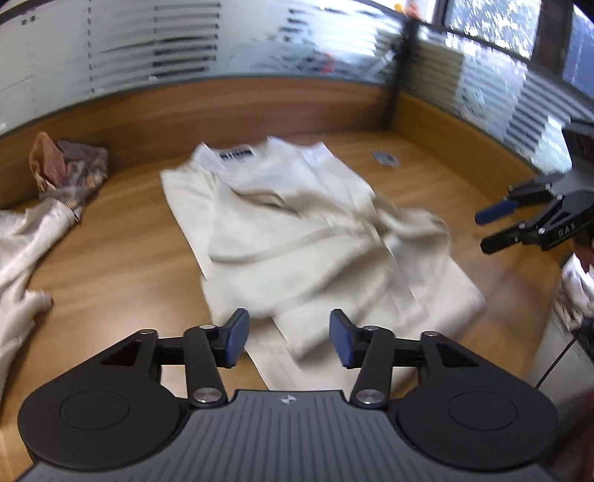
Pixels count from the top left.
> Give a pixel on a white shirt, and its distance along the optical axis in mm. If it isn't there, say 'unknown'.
(297, 230), 302 millimeters
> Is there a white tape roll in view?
No
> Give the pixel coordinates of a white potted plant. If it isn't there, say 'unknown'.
unknown
